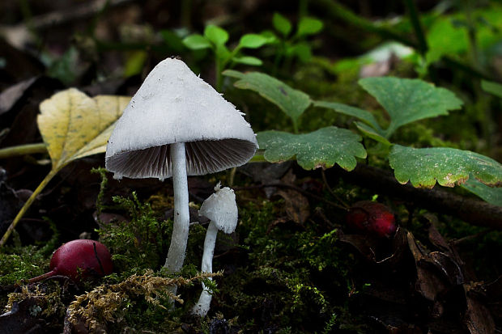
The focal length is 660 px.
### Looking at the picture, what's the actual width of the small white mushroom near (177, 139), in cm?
2.2 centimeters.

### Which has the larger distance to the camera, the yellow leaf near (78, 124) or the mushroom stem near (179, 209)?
The yellow leaf.

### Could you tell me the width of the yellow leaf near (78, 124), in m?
0.019 meters.

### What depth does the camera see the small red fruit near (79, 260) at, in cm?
10.3 centimeters.

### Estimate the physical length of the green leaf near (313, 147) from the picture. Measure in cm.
1.9 centimeters.

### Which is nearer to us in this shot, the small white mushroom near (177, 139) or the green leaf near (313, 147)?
The small white mushroom.

